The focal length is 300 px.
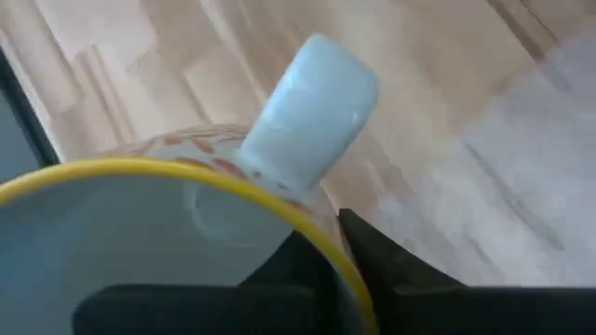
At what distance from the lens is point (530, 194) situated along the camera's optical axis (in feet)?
0.685

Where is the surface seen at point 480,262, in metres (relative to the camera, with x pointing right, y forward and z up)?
(0.128, 0.212, -0.067)

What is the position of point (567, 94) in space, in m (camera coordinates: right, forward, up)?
(0.185, 0.208, 0.052)

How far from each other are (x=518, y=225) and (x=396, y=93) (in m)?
0.127

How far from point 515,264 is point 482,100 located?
118 mm

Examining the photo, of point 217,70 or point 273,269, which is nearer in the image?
point 273,269

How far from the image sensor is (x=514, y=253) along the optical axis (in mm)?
209

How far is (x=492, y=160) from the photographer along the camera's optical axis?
0.214 m

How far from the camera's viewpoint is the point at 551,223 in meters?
0.205

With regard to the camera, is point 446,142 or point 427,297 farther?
point 446,142

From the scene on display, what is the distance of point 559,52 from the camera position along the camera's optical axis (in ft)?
0.688

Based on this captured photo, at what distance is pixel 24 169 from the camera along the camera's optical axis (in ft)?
0.924

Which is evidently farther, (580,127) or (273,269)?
(580,127)

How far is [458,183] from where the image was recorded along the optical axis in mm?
217

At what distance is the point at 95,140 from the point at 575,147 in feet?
1.246

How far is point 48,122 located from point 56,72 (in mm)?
48

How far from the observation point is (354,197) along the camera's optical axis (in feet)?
0.753

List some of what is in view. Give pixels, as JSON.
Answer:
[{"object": "handle", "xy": [313, 111]}]
